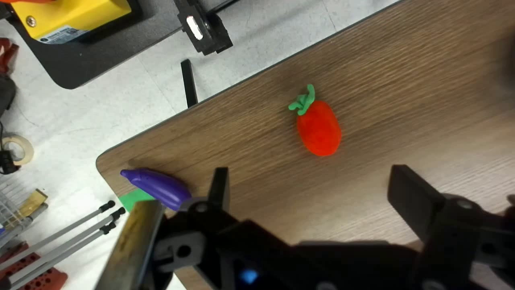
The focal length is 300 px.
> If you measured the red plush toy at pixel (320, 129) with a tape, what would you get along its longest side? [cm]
6.7
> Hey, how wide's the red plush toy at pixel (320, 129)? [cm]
3.9
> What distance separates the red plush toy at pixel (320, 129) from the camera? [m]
0.288
